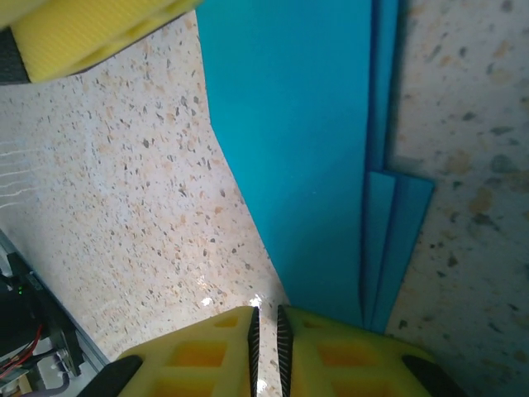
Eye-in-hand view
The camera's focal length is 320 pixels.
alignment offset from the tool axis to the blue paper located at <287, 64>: Right: 0.3 centimeters; up: 6.8 centimeters
